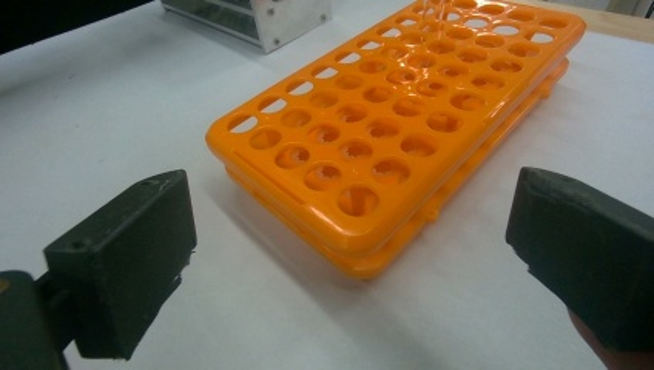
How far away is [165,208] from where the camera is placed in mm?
75

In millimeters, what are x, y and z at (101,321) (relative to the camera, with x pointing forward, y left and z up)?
(61, 41, -25)

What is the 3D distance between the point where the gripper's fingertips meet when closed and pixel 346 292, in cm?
7.6

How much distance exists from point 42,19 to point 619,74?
2.280 ft

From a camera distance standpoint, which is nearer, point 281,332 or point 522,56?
point 281,332

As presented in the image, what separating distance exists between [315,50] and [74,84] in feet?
0.86

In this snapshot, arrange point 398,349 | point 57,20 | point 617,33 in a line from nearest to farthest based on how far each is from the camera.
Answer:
point 398,349 < point 617,33 < point 57,20

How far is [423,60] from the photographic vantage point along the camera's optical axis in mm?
221

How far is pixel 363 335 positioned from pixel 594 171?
174 mm

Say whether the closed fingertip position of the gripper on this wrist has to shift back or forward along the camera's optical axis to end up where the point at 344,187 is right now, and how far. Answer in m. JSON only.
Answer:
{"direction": "forward", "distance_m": 0.041}

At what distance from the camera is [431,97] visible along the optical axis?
19.1cm

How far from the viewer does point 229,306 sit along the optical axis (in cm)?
17.3

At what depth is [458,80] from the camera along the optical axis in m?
0.20

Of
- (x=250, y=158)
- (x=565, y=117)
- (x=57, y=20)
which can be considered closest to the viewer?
(x=250, y=158)

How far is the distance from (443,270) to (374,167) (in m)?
0.07

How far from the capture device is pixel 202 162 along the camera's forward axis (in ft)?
0.82

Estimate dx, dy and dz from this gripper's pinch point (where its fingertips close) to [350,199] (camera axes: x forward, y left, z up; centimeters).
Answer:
(4.3, -0.2, 0.0)

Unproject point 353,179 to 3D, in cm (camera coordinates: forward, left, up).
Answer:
(15.6, -1.3, 0.2)

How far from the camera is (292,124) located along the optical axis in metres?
0.20

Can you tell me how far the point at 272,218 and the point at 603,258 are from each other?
6.62 inches

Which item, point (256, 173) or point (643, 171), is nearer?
point (256, 173)

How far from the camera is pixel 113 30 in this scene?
1.476 feet

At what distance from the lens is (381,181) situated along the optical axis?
15.8 cm

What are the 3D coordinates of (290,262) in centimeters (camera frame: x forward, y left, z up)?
(18.6, 2.0, -4.3)

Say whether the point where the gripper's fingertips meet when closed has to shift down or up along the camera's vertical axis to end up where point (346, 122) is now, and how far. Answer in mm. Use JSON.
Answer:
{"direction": "up", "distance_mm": 40}

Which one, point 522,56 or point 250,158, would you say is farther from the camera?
point 522,56
